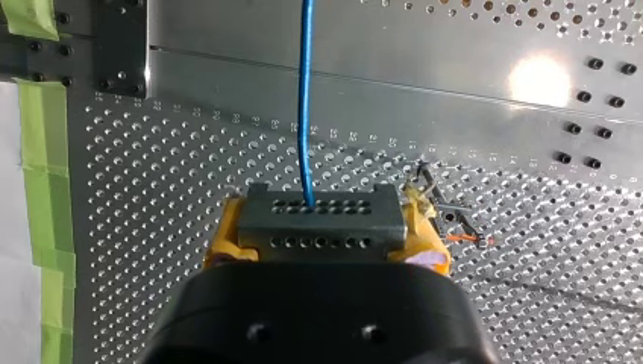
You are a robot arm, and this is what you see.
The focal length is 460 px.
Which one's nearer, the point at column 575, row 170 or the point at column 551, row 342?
point at column 575, row 170
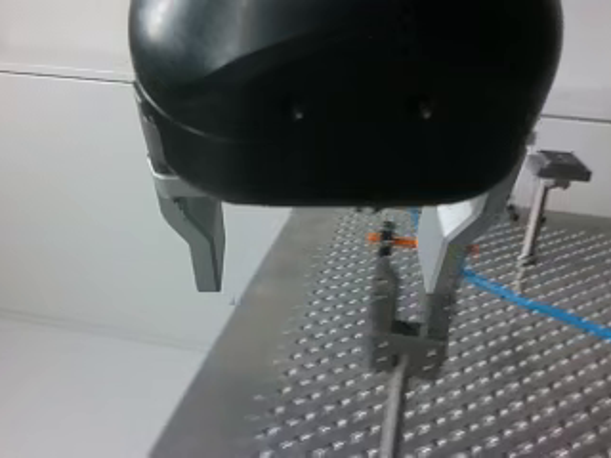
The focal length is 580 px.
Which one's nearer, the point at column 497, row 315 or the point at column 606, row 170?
point at column 497, row 315
